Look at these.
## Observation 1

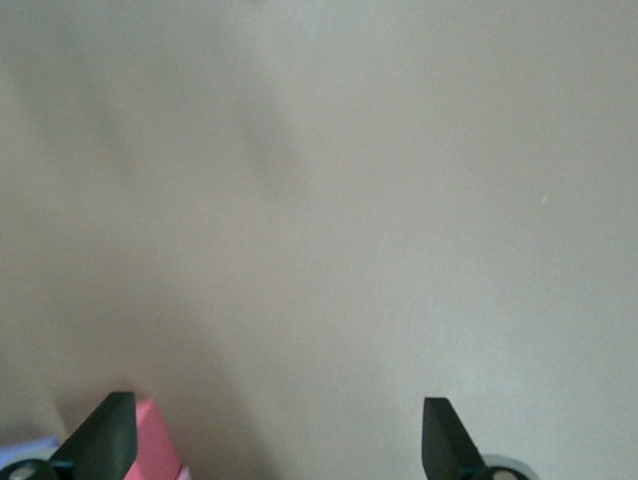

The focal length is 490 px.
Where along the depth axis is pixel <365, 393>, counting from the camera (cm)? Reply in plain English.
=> Pixel <365, 393> lies at roughly 37.2 cm from the camera.
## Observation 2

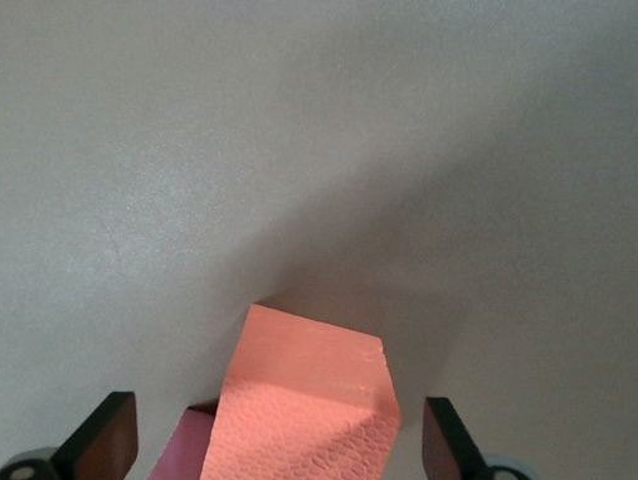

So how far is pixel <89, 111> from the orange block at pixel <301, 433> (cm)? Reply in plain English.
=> The 3D distance between pixel <89, 111> and the orange block at pixel <301, 433> comes to 15.3 cm.
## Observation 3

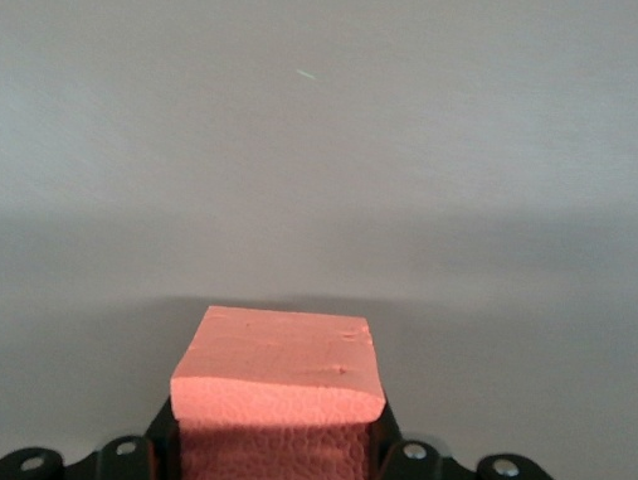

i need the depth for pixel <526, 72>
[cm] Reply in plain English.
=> The distance between the lens and pixel <526, 72> is 23.9 cm.
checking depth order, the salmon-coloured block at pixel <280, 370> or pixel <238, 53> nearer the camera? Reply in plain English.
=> Of the salmon-coloured block at pixel <280, 370> and pixel <238, 53>, the camera is closer to the salmon-coloured block at pixel <280, 370>.
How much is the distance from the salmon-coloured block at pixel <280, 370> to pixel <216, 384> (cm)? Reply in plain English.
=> In the real scene, the salmon-coloured block at pixel <280, 370> and pixel <216, 384> are separated by 1.8 cm, point to point.
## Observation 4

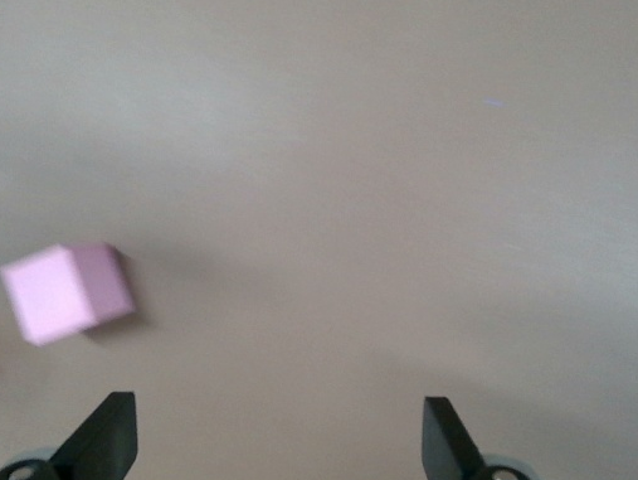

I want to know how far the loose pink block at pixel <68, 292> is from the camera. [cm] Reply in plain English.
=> Looking through the camera, the loose pink block at pixel <68, 292> is about 37.5 cm away.
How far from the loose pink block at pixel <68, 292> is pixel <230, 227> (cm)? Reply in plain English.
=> distance from pixel <230, 227> to the loose pink block at pixel <68, 292> is roughly 13.7 cm
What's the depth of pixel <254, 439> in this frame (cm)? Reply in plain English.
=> Pixel <254, 439> lies at roughly 42.7 cm from the camera.
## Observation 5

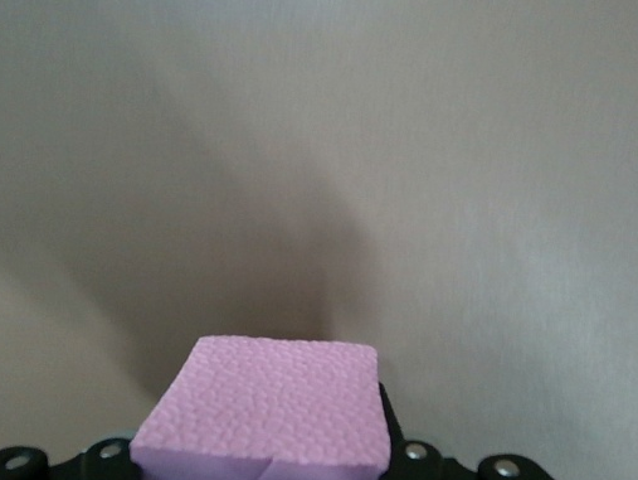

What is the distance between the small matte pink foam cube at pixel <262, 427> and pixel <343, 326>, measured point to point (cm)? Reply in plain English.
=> The direct distance between the small matte pink foam cube at pixel <262, 427> and pixel <343, 326> works out to 7.6 cm.
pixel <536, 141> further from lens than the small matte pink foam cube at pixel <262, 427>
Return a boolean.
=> True
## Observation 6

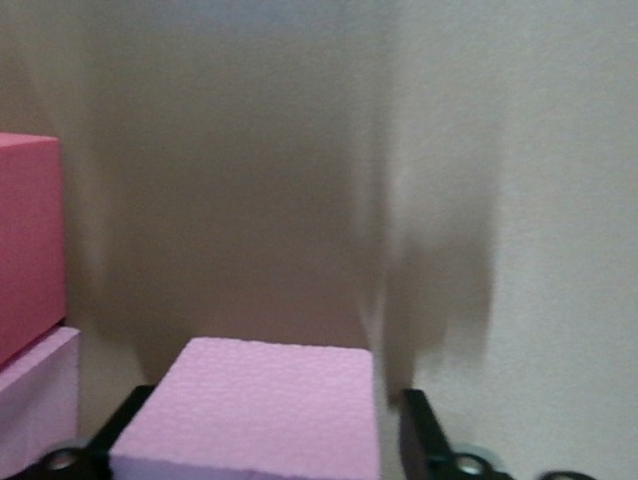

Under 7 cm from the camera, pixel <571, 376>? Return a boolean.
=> False
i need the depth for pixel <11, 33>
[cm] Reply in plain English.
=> The distance from the camera to pixel <11, 33> is 13.8 cm.
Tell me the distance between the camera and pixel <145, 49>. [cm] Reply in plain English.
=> Pixel <145, 49> has a depth from the camera of 13.7 cm.
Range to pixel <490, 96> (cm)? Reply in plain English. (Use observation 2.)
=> From where the picture was taken, pixel <490, 96> is about 19.5 cm away.
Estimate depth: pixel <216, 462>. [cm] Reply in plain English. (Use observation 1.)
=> The distance from the camera to pixel <216, 462> is 37.9 cm.
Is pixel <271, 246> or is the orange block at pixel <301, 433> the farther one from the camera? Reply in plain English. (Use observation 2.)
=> Of pixel <271, 246> and the orange block at pixel <301, 433>, the more remote from the camera is pixel <271, 246>.
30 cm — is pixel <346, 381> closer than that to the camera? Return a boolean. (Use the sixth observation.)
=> True
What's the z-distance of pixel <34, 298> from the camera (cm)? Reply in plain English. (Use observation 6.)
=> The depth of pixel <34, 298> is 13.9 cm.
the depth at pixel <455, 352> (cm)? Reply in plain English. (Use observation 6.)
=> The z-distance from the camera to pixel <455, 352> is 15.4 cm.
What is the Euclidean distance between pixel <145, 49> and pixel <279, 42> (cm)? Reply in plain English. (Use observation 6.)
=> distance from pixel <145, 49> to pixel <279, 42> is roughly 3.8 cm
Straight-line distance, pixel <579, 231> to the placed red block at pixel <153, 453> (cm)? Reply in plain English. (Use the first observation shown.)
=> From pixel <579, 231> to the placed red block at pixel <153, 453> it is 34.5 cm.
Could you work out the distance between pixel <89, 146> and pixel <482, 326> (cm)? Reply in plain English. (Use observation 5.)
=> From pixel <89, 146> to pixel <482, 326> it is 15.8 cm.
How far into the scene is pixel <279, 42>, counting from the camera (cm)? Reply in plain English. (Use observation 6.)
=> The camera is separated from pixel <279, 42> by 13.5 cm.
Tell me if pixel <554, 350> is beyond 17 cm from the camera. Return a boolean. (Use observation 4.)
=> True
